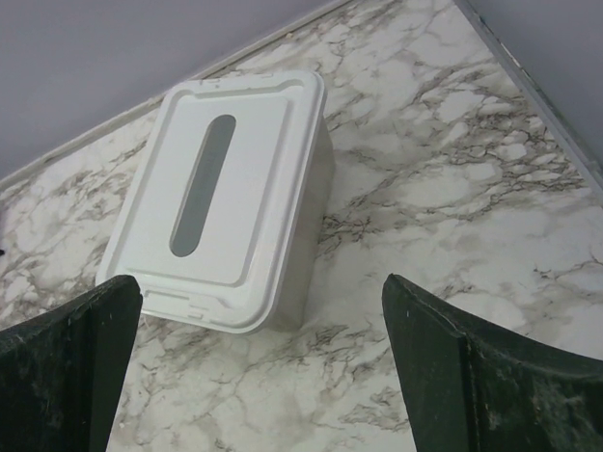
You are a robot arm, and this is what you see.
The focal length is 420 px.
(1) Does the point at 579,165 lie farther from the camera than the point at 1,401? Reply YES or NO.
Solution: YES
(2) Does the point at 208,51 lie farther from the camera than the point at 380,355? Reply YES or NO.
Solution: YES
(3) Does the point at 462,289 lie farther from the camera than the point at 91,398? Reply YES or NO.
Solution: YES
